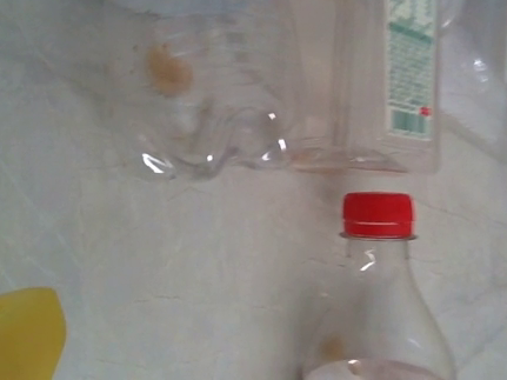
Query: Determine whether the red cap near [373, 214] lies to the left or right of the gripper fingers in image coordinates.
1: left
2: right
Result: 2
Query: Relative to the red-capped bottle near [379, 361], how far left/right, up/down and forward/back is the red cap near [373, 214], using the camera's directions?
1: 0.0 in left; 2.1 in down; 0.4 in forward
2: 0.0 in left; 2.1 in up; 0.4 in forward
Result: 2
